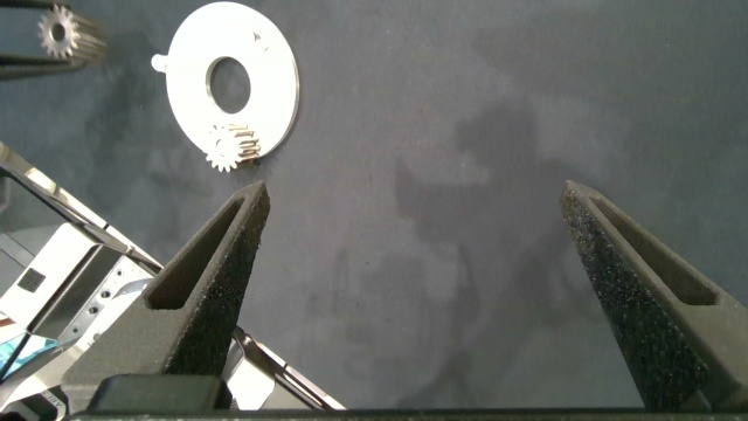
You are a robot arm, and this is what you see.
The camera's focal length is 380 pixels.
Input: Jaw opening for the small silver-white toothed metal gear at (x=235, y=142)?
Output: My estimate is 4.0 cm.
